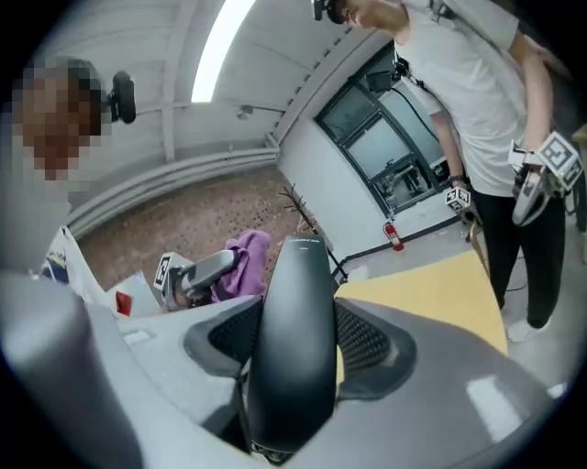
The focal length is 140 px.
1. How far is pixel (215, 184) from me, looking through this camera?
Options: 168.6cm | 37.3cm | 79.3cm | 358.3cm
168.6cm
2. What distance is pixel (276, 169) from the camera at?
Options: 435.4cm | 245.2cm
245.2cm
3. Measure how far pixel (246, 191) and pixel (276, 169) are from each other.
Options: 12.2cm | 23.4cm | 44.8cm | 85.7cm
85.7cm
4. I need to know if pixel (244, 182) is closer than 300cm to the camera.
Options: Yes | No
Yes
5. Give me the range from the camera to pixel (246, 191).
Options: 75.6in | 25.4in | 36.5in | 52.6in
75.6in
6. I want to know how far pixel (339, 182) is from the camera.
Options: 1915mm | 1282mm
1915mm
